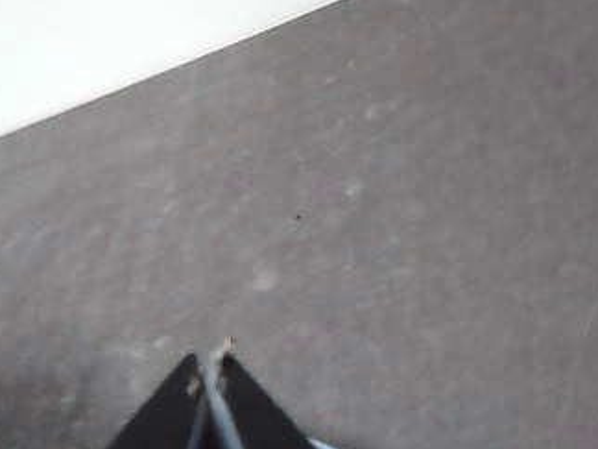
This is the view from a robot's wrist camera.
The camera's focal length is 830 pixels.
Roughly how far is point <235, 121> from point <122, 403> in the actual scene?
=> It comes to 0.27 m.
quick q: point <122, 403> under 0.3 m from the cam? Yes or no?
=> no
between point <107, 412> and point <161, 130> which is further from camera
=> That's point <161, 130>.
Given point <434, 150> and point <235, 121>, return the one farther from the camera.
=> Point <235, 121> is deeper.
